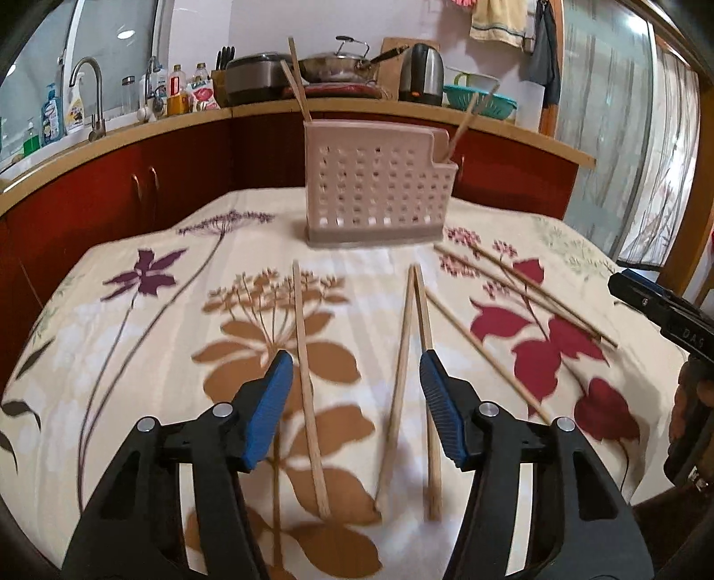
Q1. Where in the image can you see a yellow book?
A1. This photo doesn't show any yellow book.

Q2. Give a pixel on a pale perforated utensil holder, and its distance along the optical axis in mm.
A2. (373,190), 290 mm

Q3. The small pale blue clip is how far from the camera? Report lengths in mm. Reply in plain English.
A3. I can't spot any small pale blue clip.

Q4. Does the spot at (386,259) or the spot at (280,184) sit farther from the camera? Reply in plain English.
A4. Seen from the camera, of the spot at (386,259) and the spot at (280,184) the further one is the spot at (280,184).

